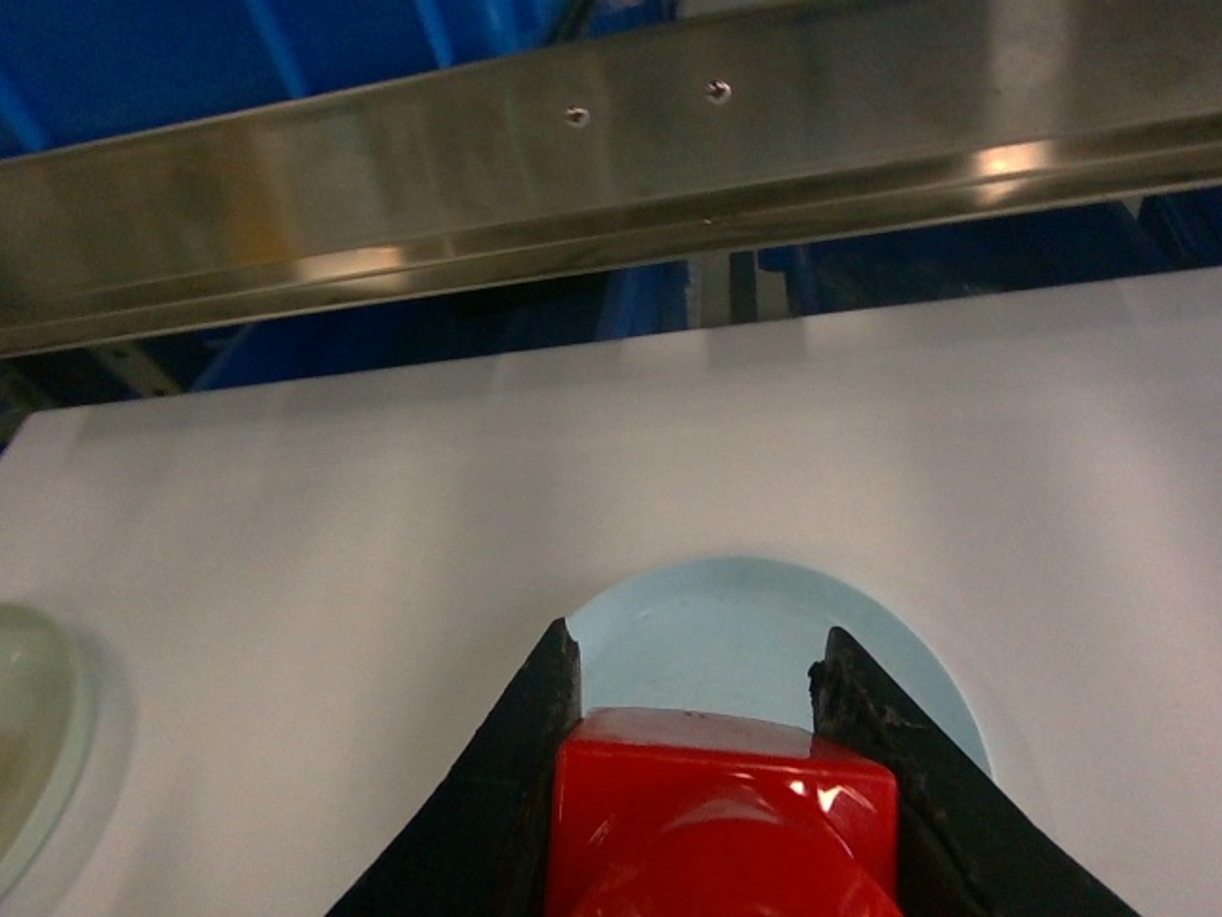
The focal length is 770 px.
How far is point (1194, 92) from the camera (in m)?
0.285
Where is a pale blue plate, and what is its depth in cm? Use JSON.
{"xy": [718, 635], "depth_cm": 32.0}
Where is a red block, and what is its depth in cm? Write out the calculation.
Pixel: (684, 812)
Opposite edges: (552, 812), (896, 812)
Apparent size = 896 - 552 = 344 px
Actual size ≈ 3.2 cm
Depth = focal length · actual size / apparent size = 770 · 3.2 / 344 = 7.2 cm
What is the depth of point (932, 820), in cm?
6.7
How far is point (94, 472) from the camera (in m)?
0.484
